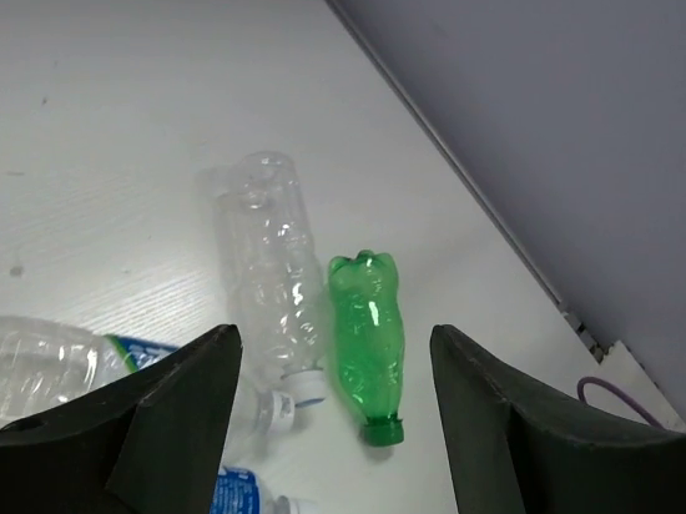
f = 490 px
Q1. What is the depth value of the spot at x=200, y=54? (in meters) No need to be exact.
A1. 0.52 m

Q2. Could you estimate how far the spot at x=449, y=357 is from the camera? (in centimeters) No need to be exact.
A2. 12 cm

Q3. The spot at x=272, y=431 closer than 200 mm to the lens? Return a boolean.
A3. false

